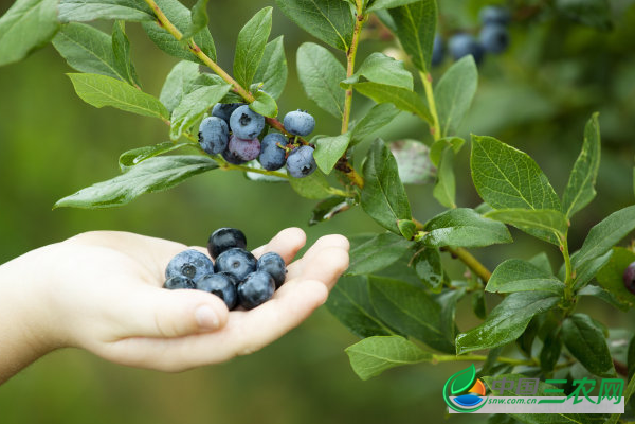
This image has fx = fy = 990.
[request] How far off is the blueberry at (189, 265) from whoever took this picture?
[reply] ~14.9 in
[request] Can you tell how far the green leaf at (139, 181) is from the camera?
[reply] ~13.4 in
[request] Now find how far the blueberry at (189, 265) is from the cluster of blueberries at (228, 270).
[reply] ~0.6 in
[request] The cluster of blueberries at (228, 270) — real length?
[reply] ~1.8 in
